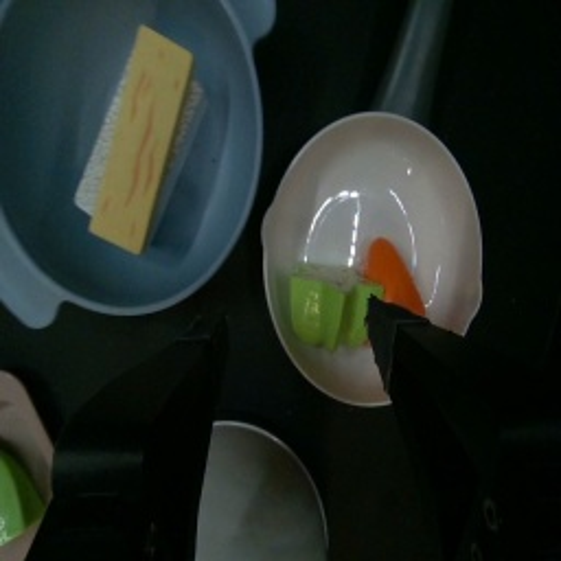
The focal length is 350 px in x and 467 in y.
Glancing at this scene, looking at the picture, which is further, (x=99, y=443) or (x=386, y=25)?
(x=386, y=25)

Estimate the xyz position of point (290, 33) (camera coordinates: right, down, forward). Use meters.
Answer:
(0.006, -0.108, 0.198)

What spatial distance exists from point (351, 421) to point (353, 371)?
1.07 inches

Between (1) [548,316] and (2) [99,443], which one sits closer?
(2) [99,443]

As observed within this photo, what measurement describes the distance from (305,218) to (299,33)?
0.08 meters

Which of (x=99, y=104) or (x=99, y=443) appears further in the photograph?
(x=99, y=104)

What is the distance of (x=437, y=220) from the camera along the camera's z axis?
0.679 feet

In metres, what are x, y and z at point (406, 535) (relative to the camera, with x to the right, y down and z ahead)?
(0.085, 0.128, 0.229)

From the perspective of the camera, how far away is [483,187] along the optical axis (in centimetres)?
21.0

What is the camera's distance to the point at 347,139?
0.20m

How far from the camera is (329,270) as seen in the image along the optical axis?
206 mm

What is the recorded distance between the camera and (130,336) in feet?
0.69

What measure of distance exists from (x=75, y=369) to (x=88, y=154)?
0.320ft

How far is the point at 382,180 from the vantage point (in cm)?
20.6

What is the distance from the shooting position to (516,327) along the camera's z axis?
21.9 centimetres

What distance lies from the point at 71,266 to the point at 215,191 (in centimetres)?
7.8

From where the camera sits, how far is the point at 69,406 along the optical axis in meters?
0.21

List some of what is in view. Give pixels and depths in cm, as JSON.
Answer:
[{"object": "yellow slab", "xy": [143, 132], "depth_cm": 15.9}, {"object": "blue pan", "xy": [66, 242], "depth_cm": 17.3}, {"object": "white bowl", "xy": [428, 187], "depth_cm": 20.4}]
